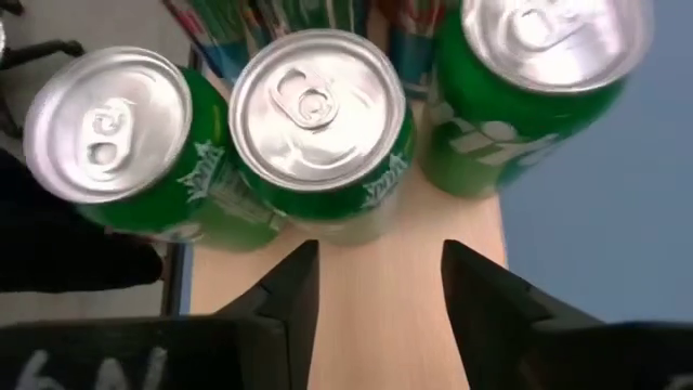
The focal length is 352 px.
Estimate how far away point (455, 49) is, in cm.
11.7
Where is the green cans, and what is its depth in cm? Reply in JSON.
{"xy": [314, 141], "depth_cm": 10.8}
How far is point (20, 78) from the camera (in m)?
1.484
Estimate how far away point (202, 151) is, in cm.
11.6
